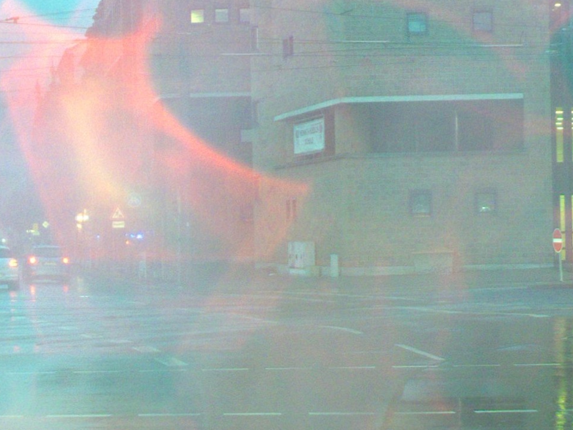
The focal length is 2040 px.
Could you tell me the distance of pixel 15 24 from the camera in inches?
771

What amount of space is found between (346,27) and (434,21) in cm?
333

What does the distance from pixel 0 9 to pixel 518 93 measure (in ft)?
185

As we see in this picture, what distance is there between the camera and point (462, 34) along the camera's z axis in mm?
75061

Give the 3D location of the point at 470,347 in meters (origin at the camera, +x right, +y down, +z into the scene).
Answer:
(6.78, 4.87, 75.04)

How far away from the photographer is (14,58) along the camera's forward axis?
1958 cm

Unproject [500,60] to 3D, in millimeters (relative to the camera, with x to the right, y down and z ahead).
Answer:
(7873, -5648, 74951)

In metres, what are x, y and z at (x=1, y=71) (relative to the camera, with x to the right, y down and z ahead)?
(-2.70, -1.35, 19.58)

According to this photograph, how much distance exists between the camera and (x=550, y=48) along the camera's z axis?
7476 cm

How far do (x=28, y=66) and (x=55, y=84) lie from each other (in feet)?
1.00

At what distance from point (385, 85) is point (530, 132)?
598cm

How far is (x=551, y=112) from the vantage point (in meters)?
74.8

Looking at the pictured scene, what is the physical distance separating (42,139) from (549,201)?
56.3 metres

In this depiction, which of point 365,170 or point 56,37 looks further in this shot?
point 365,170

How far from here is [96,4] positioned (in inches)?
772

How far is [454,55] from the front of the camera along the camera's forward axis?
246ft

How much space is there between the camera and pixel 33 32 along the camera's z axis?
1959cm

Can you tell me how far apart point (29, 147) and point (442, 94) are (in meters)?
56.2

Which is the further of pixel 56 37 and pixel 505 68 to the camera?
pixel 505 68

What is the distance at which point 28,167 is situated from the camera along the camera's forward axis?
64.3 ft
